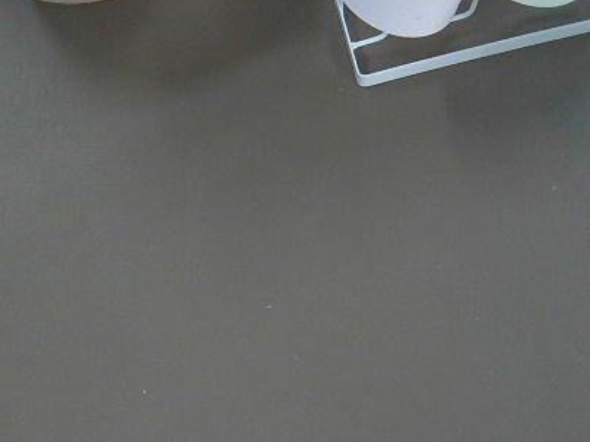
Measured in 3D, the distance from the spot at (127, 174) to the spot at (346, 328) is 0.183m.
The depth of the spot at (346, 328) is 0.424m.
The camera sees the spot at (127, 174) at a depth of 0.470m.
